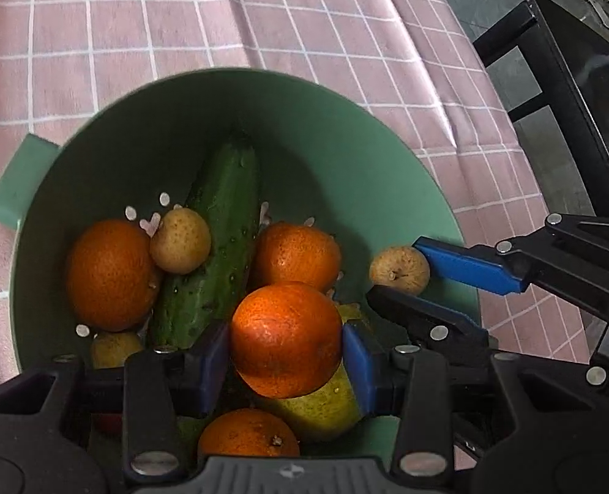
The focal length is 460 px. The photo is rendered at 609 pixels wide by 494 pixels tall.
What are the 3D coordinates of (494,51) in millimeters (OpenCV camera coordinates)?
(297, -298, 616)

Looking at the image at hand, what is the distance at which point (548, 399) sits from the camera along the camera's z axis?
0.082 m

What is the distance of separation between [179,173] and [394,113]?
19.5 centimetres

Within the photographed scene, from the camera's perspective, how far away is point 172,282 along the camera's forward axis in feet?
0.617

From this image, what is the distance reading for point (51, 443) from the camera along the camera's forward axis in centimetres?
6.0

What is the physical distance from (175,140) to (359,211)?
106 mm

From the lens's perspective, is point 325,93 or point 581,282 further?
point 325,93

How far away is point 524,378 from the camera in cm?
8.7

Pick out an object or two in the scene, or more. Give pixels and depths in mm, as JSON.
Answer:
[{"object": "green colander", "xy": [411, 181], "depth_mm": 220}]

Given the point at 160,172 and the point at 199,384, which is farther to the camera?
the point at 160,172

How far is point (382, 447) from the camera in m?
0.193

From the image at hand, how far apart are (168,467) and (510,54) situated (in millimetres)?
1627

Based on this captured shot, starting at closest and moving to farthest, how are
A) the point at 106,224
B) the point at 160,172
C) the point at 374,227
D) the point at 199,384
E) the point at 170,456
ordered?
the point at 170,456 → the point at 199,384 → the point at 106,224 → the point at 160,172 → the point at 374,227

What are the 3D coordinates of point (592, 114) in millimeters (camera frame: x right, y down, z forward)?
(380, -168, 494)

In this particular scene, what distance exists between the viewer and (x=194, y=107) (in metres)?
0.183

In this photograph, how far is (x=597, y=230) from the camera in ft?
0.539

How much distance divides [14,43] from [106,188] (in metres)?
0.141

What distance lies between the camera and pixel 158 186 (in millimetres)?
203
